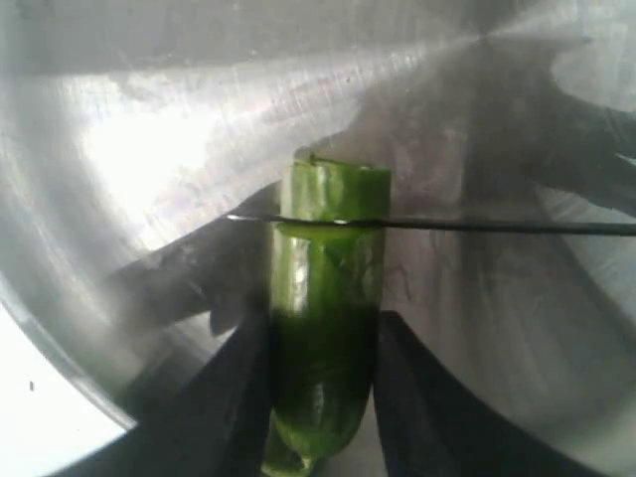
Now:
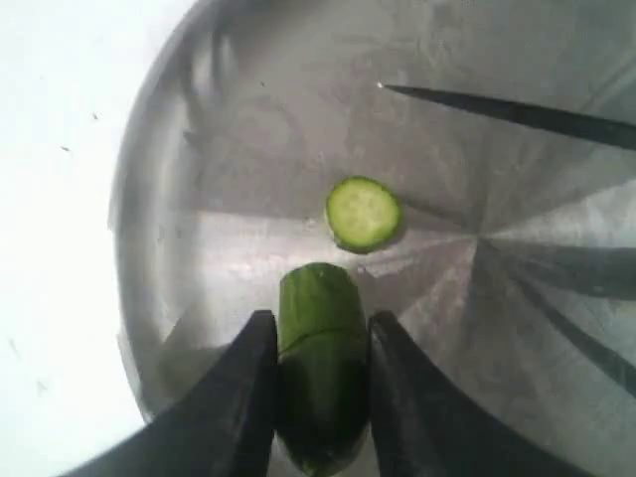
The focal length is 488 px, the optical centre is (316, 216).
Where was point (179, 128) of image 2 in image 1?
out of view
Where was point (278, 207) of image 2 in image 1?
[140, 46]
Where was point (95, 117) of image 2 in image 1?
out of view
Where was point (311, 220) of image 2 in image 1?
[196, 58]
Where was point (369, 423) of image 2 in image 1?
on the gripper
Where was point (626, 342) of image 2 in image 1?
out of view
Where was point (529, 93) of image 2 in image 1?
out of view
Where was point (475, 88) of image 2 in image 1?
out of view
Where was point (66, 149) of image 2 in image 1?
out of view
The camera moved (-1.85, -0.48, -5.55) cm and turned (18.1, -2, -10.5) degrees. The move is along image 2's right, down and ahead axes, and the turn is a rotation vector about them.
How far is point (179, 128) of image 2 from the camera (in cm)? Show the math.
In image 1: out of view, so can't triangulate
Depth: about 18.1 cm
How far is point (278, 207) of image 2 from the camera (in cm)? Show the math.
In image 1: (140, 46)
Lens distortion: small
Corrected for the turn = (140, 46) rotated by (-18.1, 2, 10.5) degrees = (187, 182)
Shift in x = 187 - 278 = -91 px
Pixels from centre = 187 - 316 = -129 px
Depth = (focal length * move right - pixels from centre * move ahead) / shift = (488 * (-1.85) - (-129) * (-5.55)) / (-91) = (-902.8 - 715.95) / (-91) = -1618.75 / (-91) = 17.8 cm
